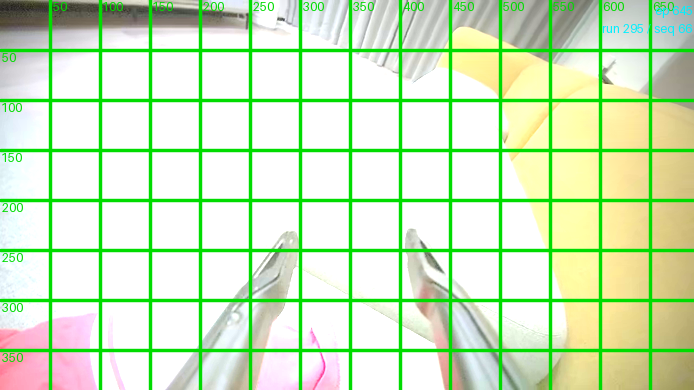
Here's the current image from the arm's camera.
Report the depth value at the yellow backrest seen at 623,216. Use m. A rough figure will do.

0.47

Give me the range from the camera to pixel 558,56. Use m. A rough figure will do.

2.42

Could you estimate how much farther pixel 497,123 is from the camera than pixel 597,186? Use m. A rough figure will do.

0.76

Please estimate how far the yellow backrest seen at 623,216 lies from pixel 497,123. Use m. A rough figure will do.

1.02

